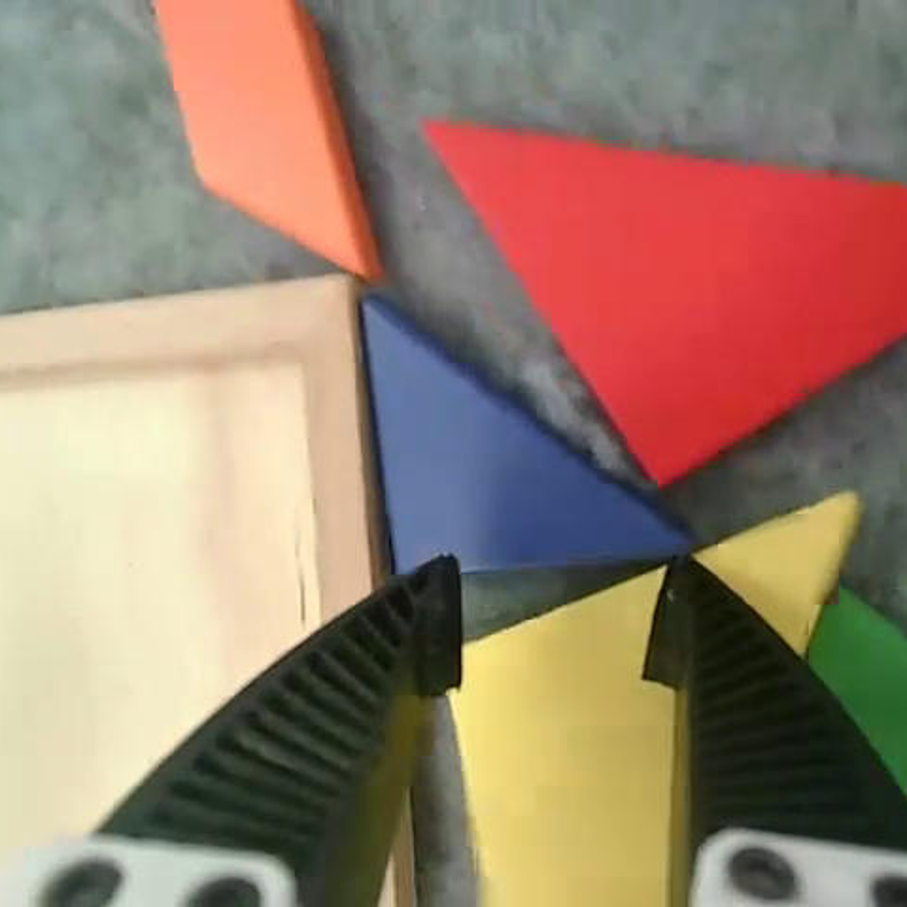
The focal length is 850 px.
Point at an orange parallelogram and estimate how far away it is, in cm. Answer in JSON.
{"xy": [271, 123], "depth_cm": 14.0}
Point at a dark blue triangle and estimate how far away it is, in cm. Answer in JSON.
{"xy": [471, 475], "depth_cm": 13.4}
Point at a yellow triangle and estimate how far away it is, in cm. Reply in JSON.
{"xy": [564, 775], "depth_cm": 13.0}
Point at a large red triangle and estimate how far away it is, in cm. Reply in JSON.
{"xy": [715, 265], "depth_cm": 12.2}
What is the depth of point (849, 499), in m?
0.125
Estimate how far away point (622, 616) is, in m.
0.128
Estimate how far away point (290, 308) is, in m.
0.137
